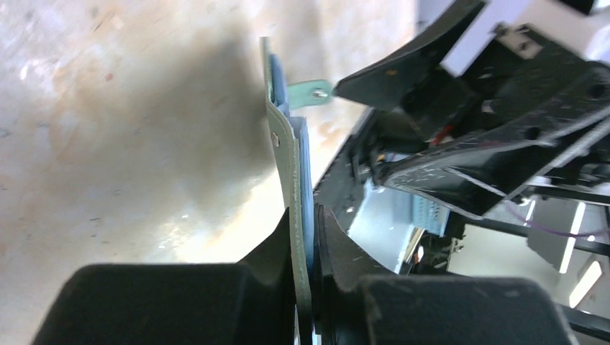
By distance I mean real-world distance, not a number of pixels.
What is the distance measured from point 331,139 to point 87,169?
232 mm

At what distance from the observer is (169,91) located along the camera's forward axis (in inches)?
5.92

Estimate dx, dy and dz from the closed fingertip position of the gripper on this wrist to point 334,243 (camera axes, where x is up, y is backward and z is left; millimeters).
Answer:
(-3, 51, -8)

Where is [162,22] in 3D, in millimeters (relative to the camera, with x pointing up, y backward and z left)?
(69, -141, 67)

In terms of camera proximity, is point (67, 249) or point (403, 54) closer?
point (67, 249)

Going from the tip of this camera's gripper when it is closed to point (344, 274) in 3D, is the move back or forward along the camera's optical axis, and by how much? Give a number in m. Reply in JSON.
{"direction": "back", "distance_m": 0.076}

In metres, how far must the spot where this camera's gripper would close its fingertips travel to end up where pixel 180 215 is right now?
0.075

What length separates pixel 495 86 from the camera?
8.59 inches

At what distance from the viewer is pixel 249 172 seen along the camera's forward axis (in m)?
0.217

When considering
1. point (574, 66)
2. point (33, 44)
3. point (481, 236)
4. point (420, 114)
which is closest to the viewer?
point (33, 44)

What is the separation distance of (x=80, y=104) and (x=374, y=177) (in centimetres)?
38.6

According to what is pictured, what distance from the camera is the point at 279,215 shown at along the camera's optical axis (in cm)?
26.2

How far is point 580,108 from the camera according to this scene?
15.5 cm

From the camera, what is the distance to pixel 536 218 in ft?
3.186

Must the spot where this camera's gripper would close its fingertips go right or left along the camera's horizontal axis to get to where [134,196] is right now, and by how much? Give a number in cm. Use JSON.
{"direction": "left", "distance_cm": 8.2}

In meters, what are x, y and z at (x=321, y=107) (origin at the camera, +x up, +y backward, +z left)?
(0.061, -0.292, -0.010)

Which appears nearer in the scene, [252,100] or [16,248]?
[16,248]

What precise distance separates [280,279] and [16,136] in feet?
0.340

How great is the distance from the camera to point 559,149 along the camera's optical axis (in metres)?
0.169

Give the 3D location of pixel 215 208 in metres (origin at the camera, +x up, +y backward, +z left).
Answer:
(-0.023, -0.194, 0.059)

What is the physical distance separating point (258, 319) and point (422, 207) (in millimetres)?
821

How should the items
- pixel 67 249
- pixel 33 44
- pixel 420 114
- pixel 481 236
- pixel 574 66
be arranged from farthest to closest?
1. pixel 481 236
2. pixel 420 114
3. pixel 574 66
4. pixel 67 249
5. pixel 33 44

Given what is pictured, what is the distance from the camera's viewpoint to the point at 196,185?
0.177 meters

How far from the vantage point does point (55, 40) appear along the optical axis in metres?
0.108

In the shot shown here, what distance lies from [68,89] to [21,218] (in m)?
0.049

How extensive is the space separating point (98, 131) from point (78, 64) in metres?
0.026

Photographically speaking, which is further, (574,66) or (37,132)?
(574,66)
